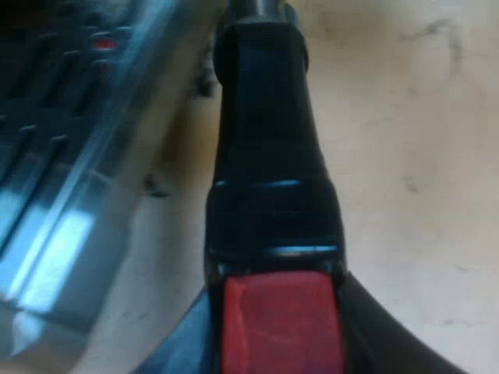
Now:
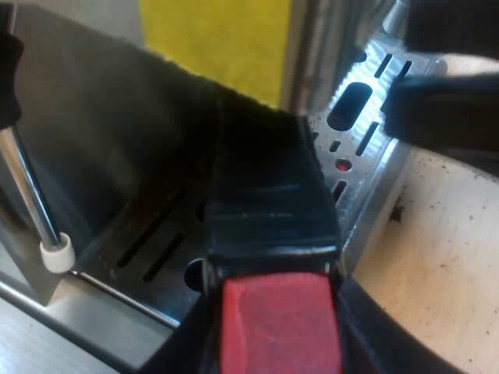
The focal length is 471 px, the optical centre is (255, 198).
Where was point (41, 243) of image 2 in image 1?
out of view
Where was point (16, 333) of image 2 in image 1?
out of view
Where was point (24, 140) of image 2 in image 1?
out of view
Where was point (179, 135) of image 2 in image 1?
out of view
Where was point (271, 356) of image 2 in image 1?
moved
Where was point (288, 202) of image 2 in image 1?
moved
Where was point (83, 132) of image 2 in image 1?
out of view
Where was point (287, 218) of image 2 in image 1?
moved
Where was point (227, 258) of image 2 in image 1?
moved
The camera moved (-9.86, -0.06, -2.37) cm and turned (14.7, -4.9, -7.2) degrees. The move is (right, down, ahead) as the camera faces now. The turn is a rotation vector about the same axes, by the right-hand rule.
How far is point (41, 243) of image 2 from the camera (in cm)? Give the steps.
In image 1: out of view, so can't triangulate
Estimated depth ≈ 20.6 cm
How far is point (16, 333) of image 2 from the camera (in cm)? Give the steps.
In image 1: out of view, so can't triangulate
Estimated depth ≈ 22.6 cm
